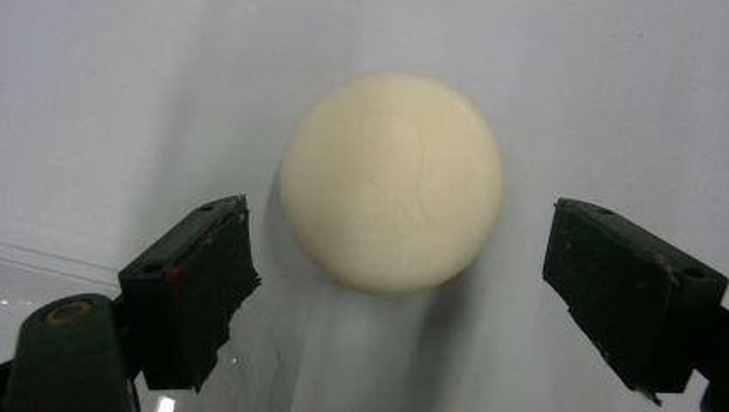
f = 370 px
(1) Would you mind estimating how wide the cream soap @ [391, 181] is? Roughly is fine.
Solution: 6 centimeters
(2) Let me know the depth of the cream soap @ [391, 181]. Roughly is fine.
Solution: 10 centimeters
